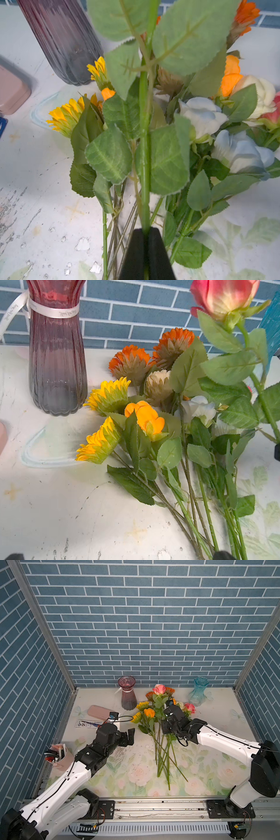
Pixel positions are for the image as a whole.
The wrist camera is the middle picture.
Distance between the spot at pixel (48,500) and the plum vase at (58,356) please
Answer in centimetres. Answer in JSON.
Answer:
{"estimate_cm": 19.2}
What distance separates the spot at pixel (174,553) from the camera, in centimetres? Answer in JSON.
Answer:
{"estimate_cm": 26.6}
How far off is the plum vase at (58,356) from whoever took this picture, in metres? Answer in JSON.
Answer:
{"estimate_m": 0.279}
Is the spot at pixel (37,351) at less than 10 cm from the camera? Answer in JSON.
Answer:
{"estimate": false}
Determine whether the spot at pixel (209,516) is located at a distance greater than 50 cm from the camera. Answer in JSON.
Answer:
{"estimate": false}
